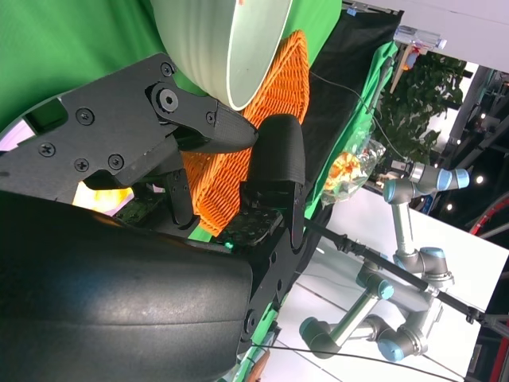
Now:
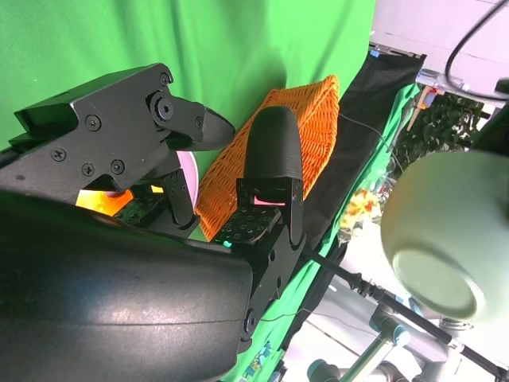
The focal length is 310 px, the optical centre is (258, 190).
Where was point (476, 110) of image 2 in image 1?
[459, 69]
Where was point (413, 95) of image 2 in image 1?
[391, 53]
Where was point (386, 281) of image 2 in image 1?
[370, 240]
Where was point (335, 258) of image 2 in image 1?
[320, 220]
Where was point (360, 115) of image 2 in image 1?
[339, 77]
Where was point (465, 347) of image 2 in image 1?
[440, 292]
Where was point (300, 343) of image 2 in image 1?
[290, 303]
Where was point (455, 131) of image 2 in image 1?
[438, 92]
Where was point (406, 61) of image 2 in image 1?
[384, 19]
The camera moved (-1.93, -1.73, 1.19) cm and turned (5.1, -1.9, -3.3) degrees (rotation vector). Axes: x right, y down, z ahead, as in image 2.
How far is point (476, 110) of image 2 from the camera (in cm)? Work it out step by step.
Same point in image 1: (459, 69)
Lens distortion: small
With the camera's turn undone = (459, 69) rotated by (-5.1, 1.9, 3.3) degrees = (474, 109)
Shift in x = 474 - 476 = -2 px, too small to triangulate
Depth ≈ 321.4 cm
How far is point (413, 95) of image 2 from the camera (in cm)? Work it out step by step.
Same point in image 1: (391, 53)
Lens distortion: small
With the camera's turn undone = (391, 53) rotated by (-5.1, 1.9, 3.3) degrees = (405, 91)
Shift in x = 405 - 413 = -8 px, too small to triangulate
Depth ≈ 103.1 cm
